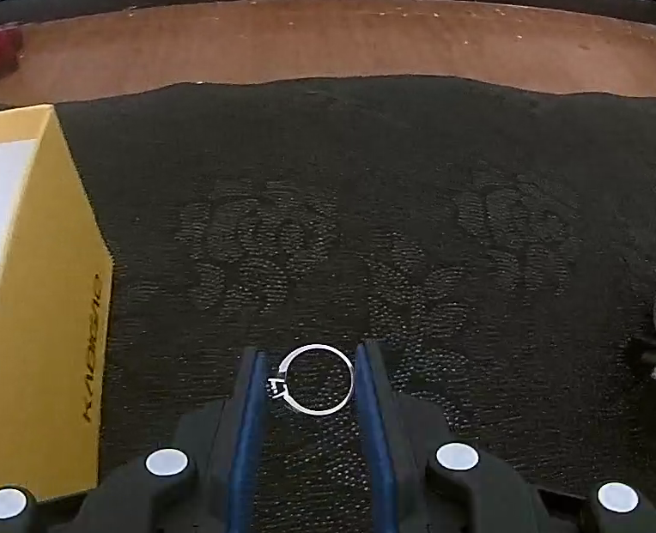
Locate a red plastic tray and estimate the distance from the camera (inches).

No red plastic tray in view.

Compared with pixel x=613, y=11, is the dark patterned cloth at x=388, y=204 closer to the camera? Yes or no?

Yes.

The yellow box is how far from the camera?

7.5 inches.

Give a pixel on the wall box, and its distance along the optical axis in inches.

Not in view.

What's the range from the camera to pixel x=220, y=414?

3.8 inches.

